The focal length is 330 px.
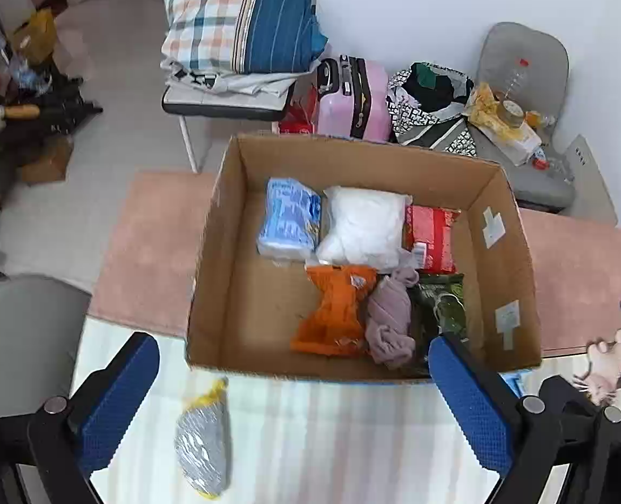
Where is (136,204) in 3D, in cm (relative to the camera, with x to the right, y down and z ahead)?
(-25.1, -6.7, 43.2)

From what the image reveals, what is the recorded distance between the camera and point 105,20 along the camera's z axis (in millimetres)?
2020

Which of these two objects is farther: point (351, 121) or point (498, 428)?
point (351, 121)

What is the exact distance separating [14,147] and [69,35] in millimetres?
1845

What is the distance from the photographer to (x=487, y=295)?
37.6cm

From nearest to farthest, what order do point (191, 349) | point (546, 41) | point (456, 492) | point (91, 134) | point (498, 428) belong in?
point (498, 428)
point (191, 349)
point (456, 492)
point (546, 41)
point (91, 134)

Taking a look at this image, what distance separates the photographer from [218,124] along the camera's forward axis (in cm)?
146.1

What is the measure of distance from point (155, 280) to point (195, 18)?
861 millimetres

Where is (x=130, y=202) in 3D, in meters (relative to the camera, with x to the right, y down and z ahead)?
(-0.263, -0.070, 0.433)

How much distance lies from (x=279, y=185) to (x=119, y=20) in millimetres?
2985

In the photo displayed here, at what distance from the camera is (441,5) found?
30.03 inches

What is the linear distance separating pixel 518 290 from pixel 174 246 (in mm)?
422

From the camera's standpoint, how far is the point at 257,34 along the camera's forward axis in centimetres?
80.9

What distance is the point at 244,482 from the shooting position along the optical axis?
29.4 centimetres

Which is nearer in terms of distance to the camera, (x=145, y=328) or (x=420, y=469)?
(x=420, y=469)

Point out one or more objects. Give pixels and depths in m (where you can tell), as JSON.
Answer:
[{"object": "open cardboard box", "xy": [231, 216], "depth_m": 0.372}, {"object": "pink suitcase", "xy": [358, 100], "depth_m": 0.873}, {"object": "grey-and-yellow mesh pack", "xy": [204, 451]}]

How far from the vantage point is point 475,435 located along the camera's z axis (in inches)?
3.03

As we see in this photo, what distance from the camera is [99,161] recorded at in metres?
1.33
